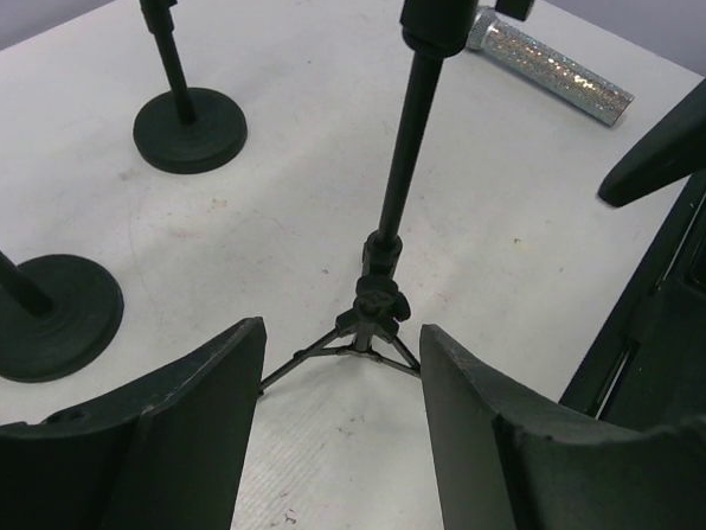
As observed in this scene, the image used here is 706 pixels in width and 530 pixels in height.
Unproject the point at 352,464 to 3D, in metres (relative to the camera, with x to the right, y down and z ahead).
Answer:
(0.000, 0.147, 0.339)

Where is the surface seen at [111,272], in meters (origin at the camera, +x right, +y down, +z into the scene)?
(-0.211, 0.006, 0.406)

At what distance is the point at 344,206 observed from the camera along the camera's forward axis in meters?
0.46

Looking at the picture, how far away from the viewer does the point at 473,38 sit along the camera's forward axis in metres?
0.59

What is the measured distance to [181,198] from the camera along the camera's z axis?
453mm

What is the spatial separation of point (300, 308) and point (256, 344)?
0.26 meters

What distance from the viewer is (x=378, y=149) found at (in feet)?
1.66

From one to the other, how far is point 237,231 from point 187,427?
0.36 m

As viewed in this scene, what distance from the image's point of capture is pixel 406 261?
43.5 cm

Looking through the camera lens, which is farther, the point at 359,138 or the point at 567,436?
the point at 359,138

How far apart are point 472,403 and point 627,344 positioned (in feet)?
1.31

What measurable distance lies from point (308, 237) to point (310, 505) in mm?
229

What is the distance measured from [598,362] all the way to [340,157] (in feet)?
1.04

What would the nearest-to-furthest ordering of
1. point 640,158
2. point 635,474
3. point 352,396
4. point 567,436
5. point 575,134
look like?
1. point 635,474
2. point 567,436
3. point 640,158
4. point 352,396
5. point 575,134

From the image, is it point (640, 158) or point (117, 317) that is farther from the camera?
point (117, 317)

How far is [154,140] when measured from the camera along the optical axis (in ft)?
1.54

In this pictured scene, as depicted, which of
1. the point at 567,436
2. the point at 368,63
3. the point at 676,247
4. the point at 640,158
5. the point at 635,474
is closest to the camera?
the point at 635,474

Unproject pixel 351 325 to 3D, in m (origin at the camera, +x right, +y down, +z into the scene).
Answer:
(-0.001, 0.040, 0.308)

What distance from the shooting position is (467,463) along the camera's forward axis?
8.5 centimetres

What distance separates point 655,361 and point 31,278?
1.757ft

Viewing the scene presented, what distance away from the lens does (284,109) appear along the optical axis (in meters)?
0.53

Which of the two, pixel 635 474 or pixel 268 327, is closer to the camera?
pixel 635 474

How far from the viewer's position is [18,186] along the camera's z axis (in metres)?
0.45
